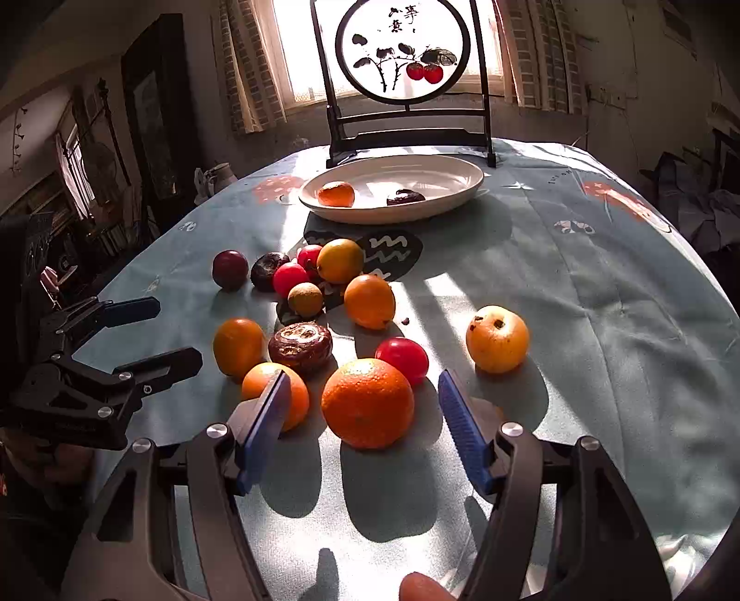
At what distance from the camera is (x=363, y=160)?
0.46 meters

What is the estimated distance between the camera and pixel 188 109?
1.14 metres

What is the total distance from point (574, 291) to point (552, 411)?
11.5 cm

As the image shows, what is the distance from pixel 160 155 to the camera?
123.7 centimetres

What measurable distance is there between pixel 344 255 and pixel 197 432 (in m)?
0.17

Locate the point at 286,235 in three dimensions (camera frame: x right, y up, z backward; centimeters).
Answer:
(-10.1, 8.3, -34.2)

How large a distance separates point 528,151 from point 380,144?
358 millimetres

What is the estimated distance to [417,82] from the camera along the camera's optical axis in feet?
1.50

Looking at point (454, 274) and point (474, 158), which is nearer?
point (454, 274)

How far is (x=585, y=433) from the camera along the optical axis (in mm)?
105

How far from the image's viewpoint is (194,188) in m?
1.38

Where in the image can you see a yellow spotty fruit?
(497, 338)

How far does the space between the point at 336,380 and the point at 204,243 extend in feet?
1.22

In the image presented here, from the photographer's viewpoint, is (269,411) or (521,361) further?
(521,361)

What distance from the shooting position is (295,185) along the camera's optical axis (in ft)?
1.65

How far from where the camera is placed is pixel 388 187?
40.7 cm

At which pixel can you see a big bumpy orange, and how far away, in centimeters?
(367, 402), 11.8 centimeters

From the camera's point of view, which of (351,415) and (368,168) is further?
(368,168)

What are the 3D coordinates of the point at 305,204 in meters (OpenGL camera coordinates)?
(-0.074, 0.119, -0.328)
